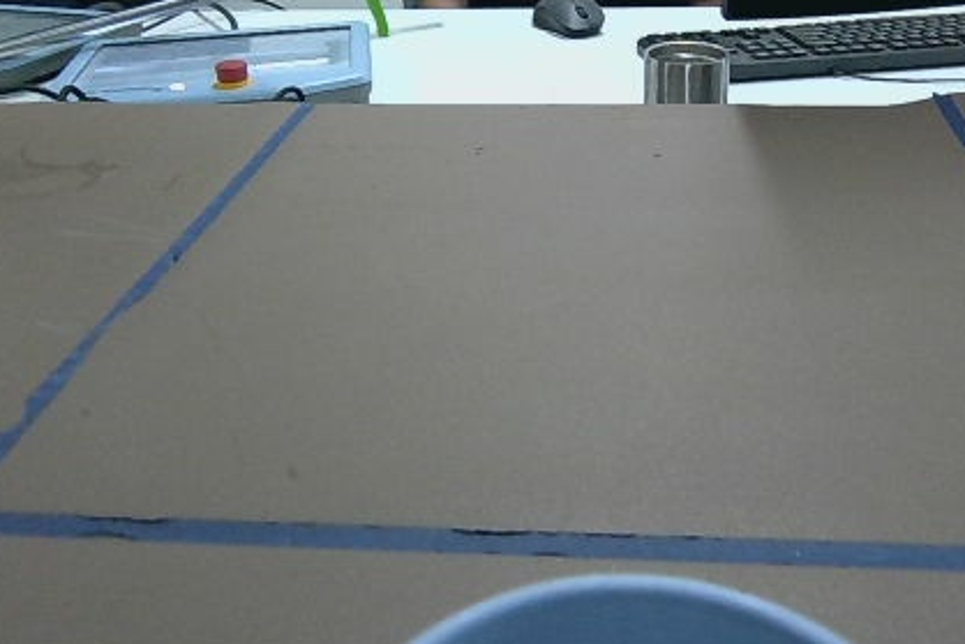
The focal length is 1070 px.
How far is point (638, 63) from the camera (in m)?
1.120
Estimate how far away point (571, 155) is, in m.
0.602
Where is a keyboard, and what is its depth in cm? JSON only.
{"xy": [864, 40], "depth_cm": 112.7}
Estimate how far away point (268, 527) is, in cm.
31.9
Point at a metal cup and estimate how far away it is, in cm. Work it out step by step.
Location: (684, 70)
Edges: (645, 73), (728, 70)
Apparent size = √((728 − 645)² + (73 − 70)²) = 83 px
Physical size ≈ 5.5 cm
Distance = focal length × physical size / apparent size = 1070 × 5.5 / 83 = 70.9 cm
